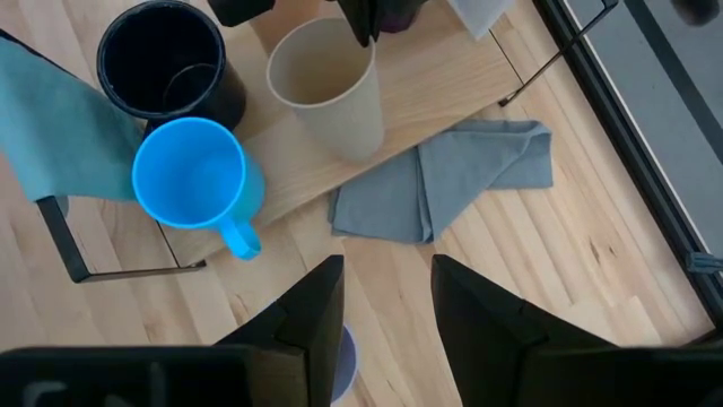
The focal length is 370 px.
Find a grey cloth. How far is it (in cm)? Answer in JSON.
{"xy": [402, 201], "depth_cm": 41.1}
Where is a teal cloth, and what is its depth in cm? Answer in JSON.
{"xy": [71, 139], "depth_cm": 26.3}
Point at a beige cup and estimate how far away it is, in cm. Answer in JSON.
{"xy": [322, 69], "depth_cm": 31.6}
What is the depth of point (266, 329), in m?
0.064
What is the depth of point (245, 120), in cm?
38.1
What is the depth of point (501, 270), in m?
0.412
